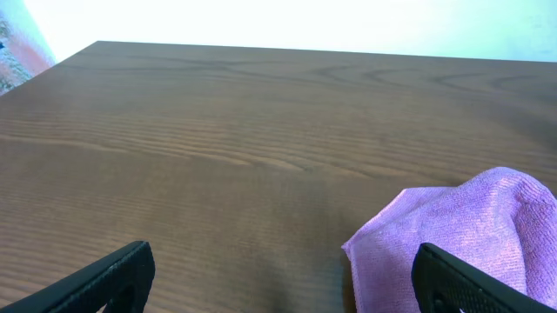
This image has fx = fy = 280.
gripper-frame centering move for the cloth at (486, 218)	right 0.140 metres / down 0.049 metres
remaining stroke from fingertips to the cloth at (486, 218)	0.082 metres
